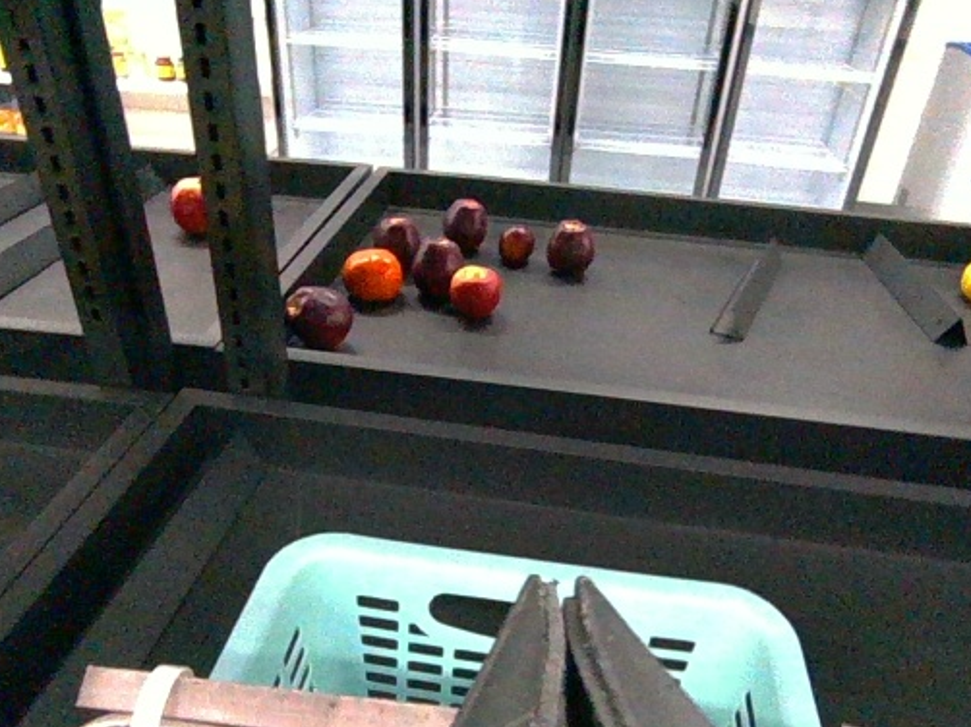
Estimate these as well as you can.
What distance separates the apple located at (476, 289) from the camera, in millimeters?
Estimated at 1076mm.
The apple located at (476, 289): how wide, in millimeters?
68mm, roughly.
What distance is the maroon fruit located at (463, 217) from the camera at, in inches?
Somewhere near 49.4in.
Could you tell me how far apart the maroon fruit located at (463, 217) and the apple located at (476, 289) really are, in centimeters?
Close to 23.6cm.
